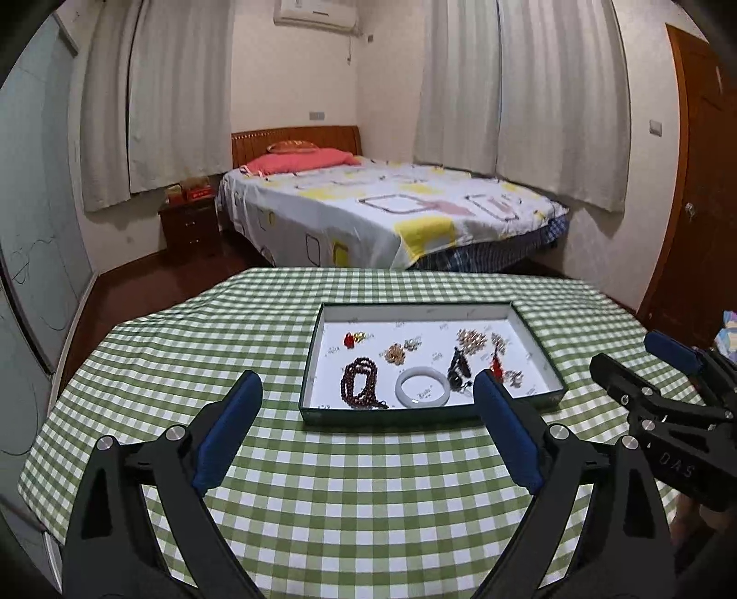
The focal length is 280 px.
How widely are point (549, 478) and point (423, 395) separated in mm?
297

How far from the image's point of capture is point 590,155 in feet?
3.69

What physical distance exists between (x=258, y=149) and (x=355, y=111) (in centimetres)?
120.5

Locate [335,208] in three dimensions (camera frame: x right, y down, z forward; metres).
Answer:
(-0.103, -0.277, 0.853)

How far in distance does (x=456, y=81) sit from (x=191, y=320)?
7.240 ft

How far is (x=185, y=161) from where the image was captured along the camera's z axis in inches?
68.74

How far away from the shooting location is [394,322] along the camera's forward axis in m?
0.47

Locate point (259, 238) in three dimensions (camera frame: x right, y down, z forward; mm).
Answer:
(-615, -333, 1499)

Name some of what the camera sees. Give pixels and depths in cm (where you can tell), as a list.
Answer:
- green-checked table [323,484]: 23.6 cm
- jewelry tray [429,417]: 29.1 cm
- bead bracelet [359,385]

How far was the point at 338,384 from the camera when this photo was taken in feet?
1.17

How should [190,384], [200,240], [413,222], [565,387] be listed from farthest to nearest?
1. [200,240]
2. [413,222]
3. [190,384]
4. [565,387]

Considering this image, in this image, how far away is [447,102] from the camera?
67.58 inches

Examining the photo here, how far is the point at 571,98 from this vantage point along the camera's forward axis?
1041mm

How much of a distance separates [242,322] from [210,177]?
2154mm

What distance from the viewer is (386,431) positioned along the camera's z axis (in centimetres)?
29.5

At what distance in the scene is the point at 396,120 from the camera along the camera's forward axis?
7.554 ft

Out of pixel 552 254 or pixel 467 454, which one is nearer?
pixel 467 454

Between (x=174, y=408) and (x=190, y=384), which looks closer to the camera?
(x=174, y=408)
